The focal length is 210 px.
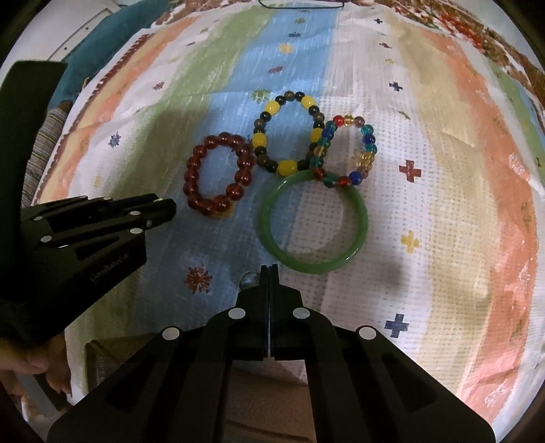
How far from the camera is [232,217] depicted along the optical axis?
0.15 metres

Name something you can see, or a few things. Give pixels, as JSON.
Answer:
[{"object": "small silver ring", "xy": [248, 279]}]

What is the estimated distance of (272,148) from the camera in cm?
16.3

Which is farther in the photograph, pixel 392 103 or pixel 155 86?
pixel 155 86

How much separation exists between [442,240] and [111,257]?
0.649 ft

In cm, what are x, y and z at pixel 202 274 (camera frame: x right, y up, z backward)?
(-5.1, -3.8, -14.4)

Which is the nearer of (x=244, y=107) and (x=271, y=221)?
(x=271, y=221)

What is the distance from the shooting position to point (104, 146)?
208 mm

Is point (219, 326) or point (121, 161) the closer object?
point (219, 326)

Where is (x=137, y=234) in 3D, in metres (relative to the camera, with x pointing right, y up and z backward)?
(-0.066, -0.006, -0.088)

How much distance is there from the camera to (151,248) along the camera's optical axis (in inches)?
6.17

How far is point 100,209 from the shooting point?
0.11m

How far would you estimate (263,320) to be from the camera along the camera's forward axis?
80 millimetres

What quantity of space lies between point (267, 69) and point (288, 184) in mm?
158

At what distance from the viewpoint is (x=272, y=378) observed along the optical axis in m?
0.12

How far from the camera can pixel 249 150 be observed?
0.540 ft

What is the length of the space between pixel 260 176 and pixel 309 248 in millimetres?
66

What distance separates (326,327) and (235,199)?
11.4 cm
